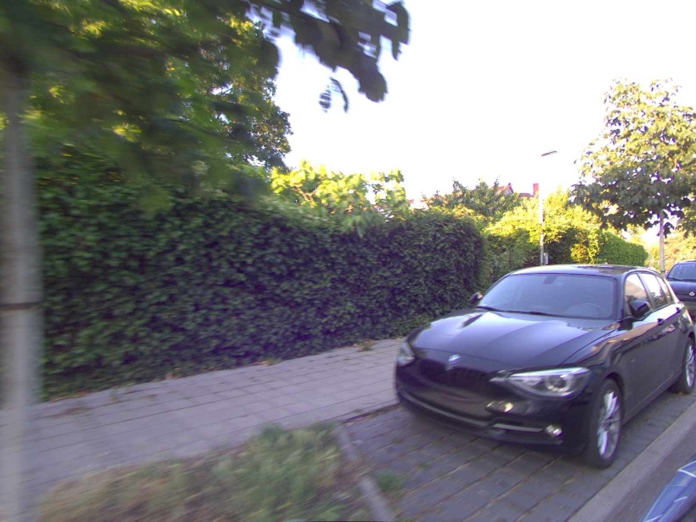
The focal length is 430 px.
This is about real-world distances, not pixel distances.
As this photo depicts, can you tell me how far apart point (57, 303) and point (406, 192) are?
19.9 feet

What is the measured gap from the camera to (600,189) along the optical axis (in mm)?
8672

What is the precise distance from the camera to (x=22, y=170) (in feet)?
5.59

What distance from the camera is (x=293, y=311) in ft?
22.2

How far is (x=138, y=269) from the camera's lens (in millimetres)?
5267

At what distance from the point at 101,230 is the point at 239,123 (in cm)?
329

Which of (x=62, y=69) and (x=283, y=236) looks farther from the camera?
(x=283, y=236)

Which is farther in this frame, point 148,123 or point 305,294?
point 305,294

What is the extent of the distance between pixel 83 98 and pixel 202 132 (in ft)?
1.99

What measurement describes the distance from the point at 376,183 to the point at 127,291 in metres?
5.36

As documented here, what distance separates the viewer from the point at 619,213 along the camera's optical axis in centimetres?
855

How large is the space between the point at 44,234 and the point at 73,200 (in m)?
0.47

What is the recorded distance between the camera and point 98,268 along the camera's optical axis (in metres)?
4.94

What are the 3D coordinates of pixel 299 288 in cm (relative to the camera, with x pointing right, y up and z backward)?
(-76, -42, -686)

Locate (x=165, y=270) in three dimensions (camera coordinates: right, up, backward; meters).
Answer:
(-2.28, -0.11, -5.36)

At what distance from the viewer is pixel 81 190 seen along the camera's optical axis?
4624 mm

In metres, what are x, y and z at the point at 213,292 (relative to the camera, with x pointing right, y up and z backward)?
(-1.83, -0.40, -5.83)

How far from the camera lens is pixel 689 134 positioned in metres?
7.48

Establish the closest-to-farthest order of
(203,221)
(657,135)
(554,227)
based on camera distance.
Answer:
(203,221), (657,135), (554,227)

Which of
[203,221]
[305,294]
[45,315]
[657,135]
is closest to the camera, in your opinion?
[45,315]

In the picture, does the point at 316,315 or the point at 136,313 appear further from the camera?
the point at 316,315

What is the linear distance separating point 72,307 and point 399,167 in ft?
20.8

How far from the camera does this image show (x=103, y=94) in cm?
205
